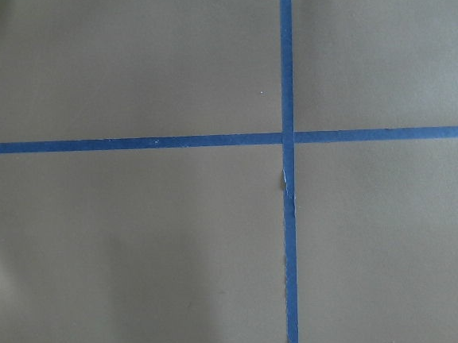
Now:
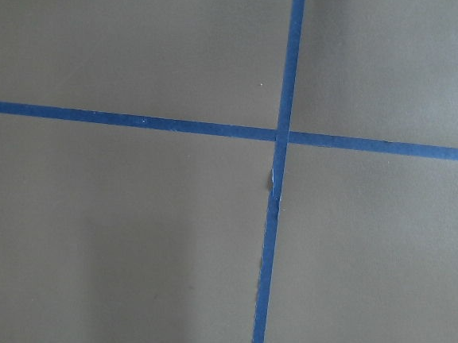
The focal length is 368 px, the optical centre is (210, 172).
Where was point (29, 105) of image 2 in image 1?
[47, 141]
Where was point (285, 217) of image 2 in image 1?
[301, 214]
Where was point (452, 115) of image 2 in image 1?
[447, 95]
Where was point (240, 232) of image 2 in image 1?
[261, 233]
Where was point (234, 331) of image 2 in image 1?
[269, 328]
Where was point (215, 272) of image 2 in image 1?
[242, 275]
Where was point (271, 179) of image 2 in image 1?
[283, 180]
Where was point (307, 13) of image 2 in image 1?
[295, 19]
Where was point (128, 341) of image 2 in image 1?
out of view
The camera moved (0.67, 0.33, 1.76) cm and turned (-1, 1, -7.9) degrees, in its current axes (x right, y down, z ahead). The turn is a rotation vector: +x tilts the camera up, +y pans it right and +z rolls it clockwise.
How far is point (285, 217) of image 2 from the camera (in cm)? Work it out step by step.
In image 1: (301, 214)
Lens distortion: small
Without the rotation = (301, 214) rotated by (1, -1, 7.9) degrees = (288, 219)
Shift in x = 288 - 285 = 3 px, too small to triangulate
Depth by eye ~ 31.4 cm
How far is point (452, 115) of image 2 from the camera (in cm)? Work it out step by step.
In image 1: (447, 95)
Lens distortion: small
Without the rotation = (447, 95) rotated by (1, -1, 7.9) degrees = (447, 122)
Shift in y = 122 - 115 = 7 px, too small to triangulate
Depth by eye ~ 30.6 cm
